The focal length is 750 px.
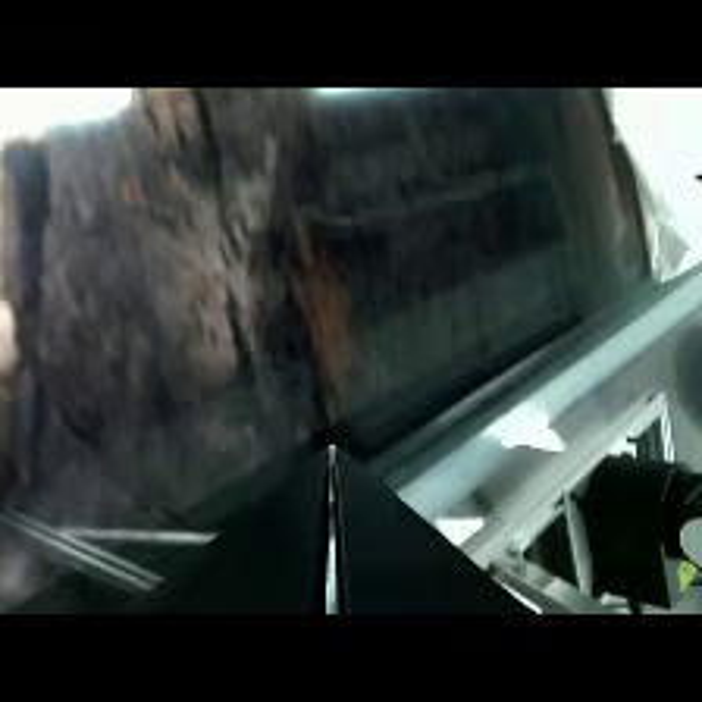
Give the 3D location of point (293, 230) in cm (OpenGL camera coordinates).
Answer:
(-2.3, 9.0, -50.8)

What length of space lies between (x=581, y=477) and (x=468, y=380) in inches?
6.59

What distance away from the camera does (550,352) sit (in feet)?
2.43

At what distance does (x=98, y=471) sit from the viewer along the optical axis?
0.41 metres

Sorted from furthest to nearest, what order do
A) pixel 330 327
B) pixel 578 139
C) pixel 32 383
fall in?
1. pixel 578 139
2. pixel 330 327
3. pixel 32 383

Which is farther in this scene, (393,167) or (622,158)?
(622,158)

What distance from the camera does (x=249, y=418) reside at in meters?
0.49

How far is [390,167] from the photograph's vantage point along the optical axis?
1.885 ft

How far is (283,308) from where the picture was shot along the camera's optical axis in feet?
1.65

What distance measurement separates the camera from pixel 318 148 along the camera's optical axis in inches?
20.59

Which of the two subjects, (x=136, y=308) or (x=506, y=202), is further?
(x=506, y=202)

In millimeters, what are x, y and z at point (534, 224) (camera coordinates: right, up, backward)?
(197, 132, -715)

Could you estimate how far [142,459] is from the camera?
0.43m

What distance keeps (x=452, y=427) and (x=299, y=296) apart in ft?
0.65

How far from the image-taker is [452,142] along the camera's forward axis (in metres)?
0.63

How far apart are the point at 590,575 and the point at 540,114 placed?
0.44m

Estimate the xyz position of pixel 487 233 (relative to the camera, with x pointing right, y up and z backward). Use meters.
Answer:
(0.141, 0.115, -0.663)

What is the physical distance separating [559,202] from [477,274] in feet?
0.52

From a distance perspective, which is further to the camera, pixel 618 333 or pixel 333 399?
pixel 618 333

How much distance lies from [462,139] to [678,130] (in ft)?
1.33

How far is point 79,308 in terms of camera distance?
0.41 m

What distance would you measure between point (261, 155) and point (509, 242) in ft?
0.95

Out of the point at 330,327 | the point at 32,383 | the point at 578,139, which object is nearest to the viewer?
the point at 32,383
